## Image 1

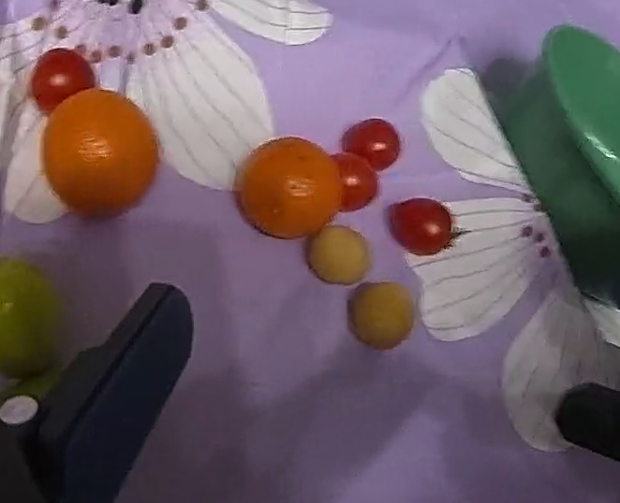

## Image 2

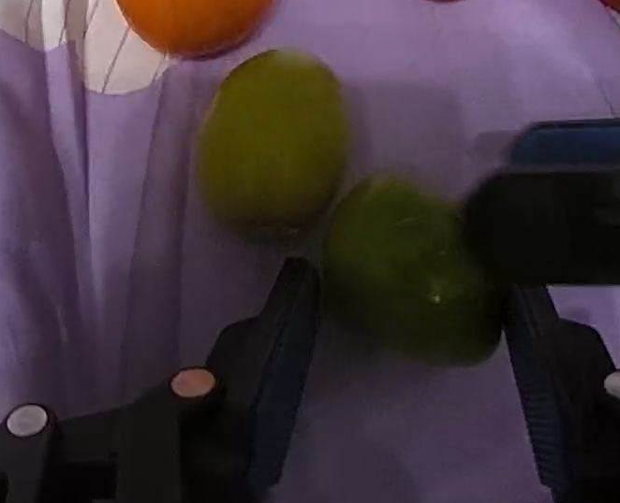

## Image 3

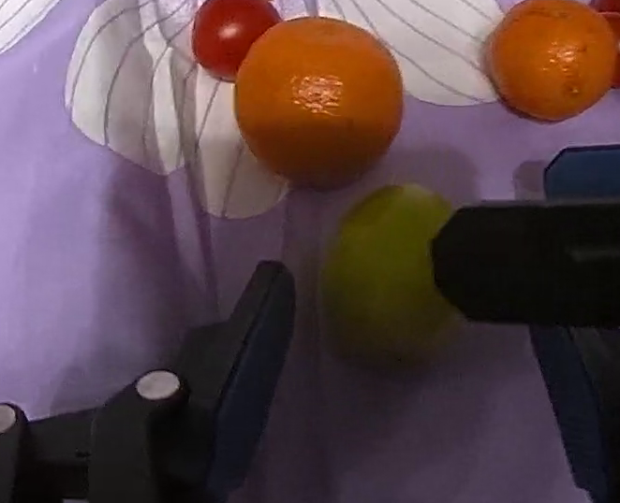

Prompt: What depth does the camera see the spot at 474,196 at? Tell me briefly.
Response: About 0.166 m from the camera.

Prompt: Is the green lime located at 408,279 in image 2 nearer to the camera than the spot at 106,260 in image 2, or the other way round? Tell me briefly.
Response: The green lime located at 408,279 in image 2 is closer.

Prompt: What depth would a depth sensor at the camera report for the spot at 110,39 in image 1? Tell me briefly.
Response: Approximately 0.237 m.

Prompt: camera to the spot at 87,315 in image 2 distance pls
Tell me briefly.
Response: I'd estimate 0.122 m.

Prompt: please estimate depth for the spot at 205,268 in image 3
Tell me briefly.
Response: Close to 0.146 m.

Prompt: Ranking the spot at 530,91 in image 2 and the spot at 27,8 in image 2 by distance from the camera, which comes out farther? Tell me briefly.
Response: The spot at 530,91 in image 2 sits farther back.

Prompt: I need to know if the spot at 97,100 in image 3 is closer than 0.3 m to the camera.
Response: Yes.

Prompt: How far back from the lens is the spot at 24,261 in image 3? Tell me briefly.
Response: Estimated at 0.126 m.

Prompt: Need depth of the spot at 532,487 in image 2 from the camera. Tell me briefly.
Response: Approximately 0.125 m.

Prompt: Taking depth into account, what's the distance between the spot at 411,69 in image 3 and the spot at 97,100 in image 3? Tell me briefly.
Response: Around 0.105 m.

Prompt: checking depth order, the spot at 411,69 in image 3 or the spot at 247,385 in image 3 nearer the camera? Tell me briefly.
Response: The spot at 247,385 in image 3 is in front.

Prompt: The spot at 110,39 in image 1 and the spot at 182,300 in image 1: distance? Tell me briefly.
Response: My estimate is 0.171 m.

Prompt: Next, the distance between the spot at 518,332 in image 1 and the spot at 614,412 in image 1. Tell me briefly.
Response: Around 0.146 m.

